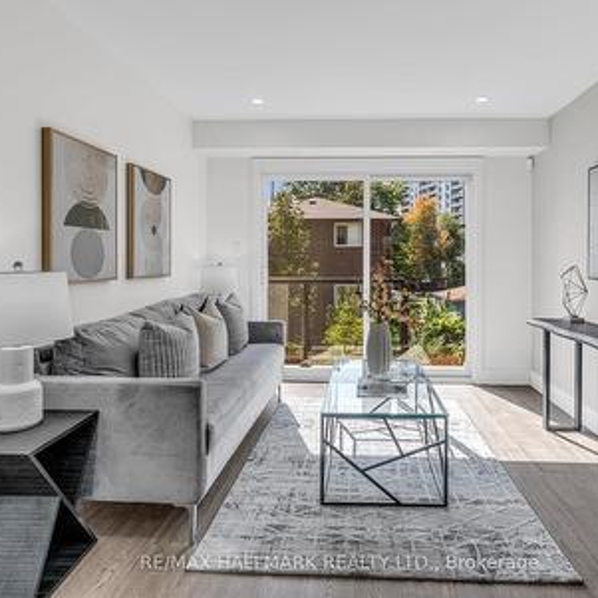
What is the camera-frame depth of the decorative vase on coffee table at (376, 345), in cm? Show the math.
Opposite edges: (376, 320), (376, 378)
Actual size across the view ≈ 36.3 cm
Size in the image = 378 - 320 = 58 px
Focal length ≈ 550 px
Distance = focal length · actual size / size in the image = 550 · 36.3 / 58 = 344.2 cm
